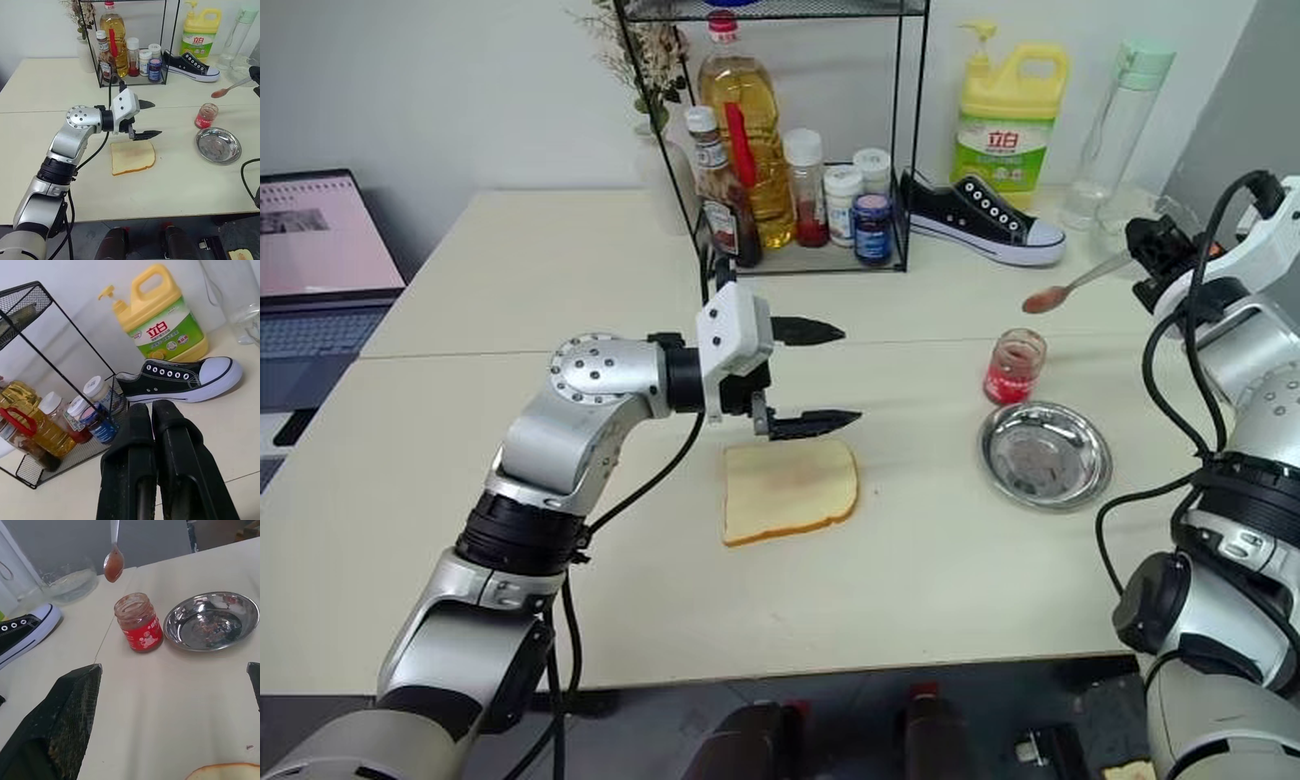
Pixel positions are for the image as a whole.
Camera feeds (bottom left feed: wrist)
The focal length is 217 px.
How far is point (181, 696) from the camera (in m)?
0.266
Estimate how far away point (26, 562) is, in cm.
75.9
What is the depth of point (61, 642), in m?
0.452
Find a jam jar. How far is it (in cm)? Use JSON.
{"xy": [138, 622], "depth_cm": 29.9}
